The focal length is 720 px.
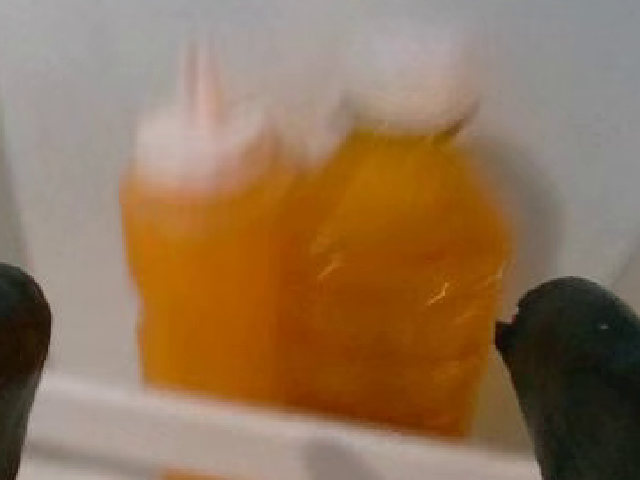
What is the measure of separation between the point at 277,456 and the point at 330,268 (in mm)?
51

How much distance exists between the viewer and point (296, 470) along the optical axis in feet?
0.586

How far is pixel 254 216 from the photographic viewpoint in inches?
7.38

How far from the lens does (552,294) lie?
95 mm

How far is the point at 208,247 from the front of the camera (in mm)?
186

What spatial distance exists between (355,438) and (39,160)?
0.447 feet

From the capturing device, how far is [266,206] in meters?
0.189

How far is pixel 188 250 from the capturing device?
18.6 centimetres

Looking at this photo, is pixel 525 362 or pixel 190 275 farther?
pixel 190 275

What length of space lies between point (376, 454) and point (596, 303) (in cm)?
9.2

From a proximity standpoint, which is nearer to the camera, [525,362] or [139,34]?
[525,362]

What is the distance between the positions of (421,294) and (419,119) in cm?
4.1

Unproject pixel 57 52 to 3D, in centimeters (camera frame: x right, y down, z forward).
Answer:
(-7.8, -5.5, 20.4)

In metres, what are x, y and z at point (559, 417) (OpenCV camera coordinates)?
(0.028, 0.021, 0.088)

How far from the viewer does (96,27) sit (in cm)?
19.7

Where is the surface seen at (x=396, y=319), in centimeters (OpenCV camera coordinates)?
(1.8, 2.0, 17.5)

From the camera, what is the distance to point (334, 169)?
0.173 meters

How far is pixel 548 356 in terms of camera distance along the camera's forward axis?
0.091 metres

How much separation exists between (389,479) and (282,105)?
10.2cm

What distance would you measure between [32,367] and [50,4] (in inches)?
5.67

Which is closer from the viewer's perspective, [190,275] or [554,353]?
[554,353]
